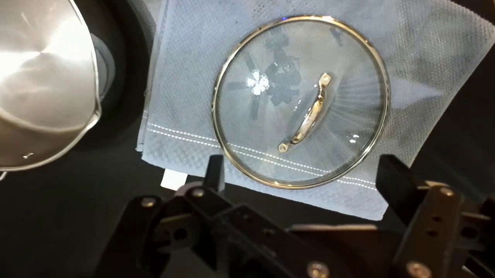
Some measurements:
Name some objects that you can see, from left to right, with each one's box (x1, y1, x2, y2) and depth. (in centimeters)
1. stainless steel pot: [0, 0, 101, 171], 40.8 cm
2. light blue towel: [138, 0, 495, 220], 38.8 cm
3. glass pot lid: [212, 16, 390, 189], 41.1 cm

